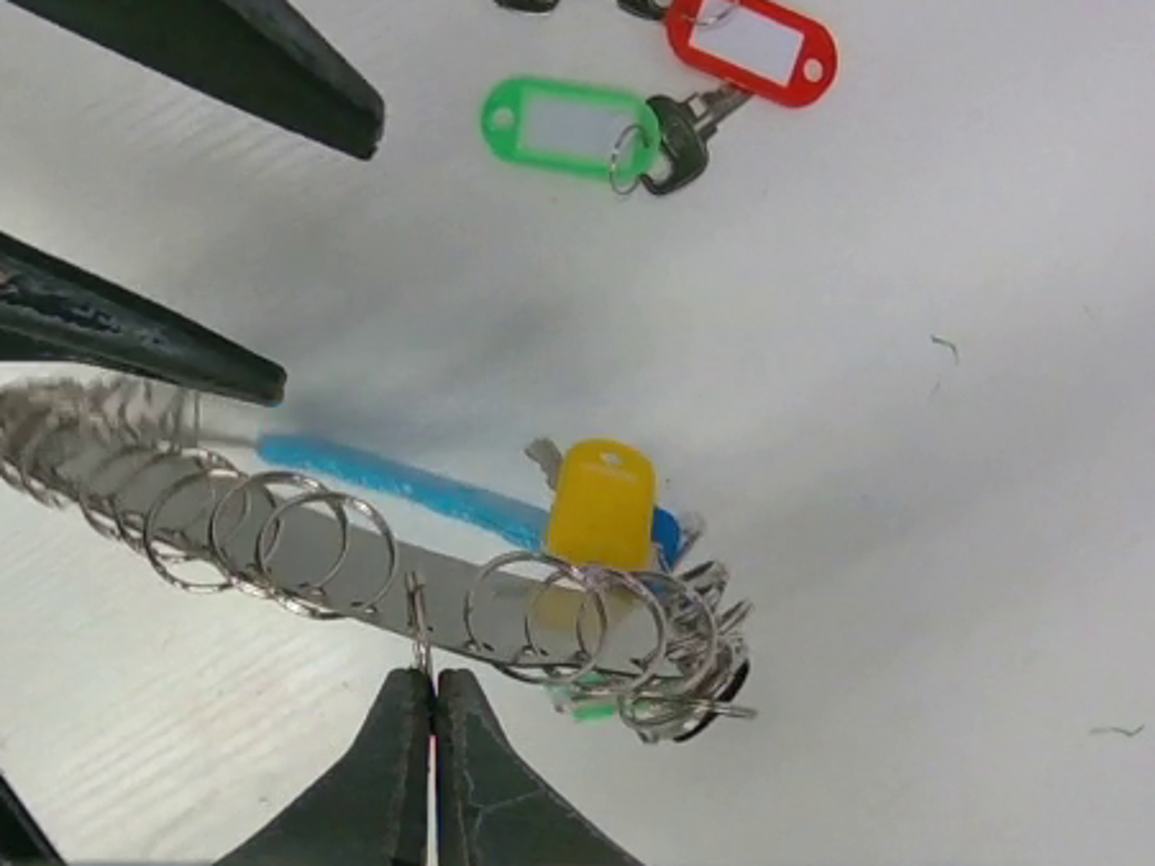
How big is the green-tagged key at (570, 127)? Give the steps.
Actual span: about 4.7 cm
Edges: (486, 106), (655, 148)
Span in the image = sqrt((655 - 486)^2 + (148 - 106)^2) = 174 px
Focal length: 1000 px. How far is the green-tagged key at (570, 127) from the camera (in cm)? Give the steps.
Depth = focal length * actual span / span in the image = 1000 * 4.7 / 174 = 27.0 cm
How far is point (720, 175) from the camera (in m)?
0.274
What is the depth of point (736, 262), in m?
0.279
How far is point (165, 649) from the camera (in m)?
0.297
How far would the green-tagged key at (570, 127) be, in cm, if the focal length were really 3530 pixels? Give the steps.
Depth = focal length * actual span / span in the image = 3530 * 4.7 / 174 = 95.4 cm
